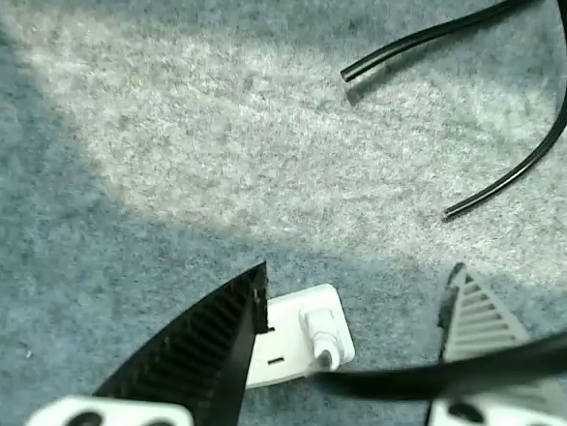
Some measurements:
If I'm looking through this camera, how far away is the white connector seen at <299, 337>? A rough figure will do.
7 inches

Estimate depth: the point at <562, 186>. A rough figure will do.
7 inches

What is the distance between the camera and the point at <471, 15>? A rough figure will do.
7 inches

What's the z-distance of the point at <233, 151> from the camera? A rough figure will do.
7 inches

